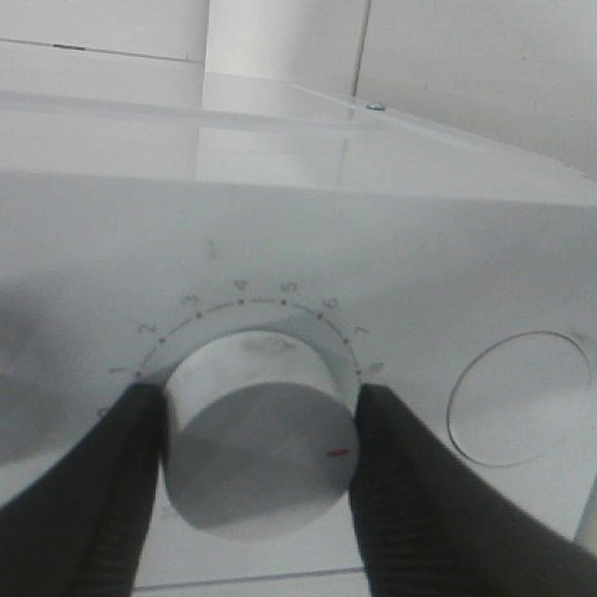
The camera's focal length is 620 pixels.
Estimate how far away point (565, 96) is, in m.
0.195
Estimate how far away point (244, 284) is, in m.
0.114
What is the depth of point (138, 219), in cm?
10.7
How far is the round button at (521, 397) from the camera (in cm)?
13.0
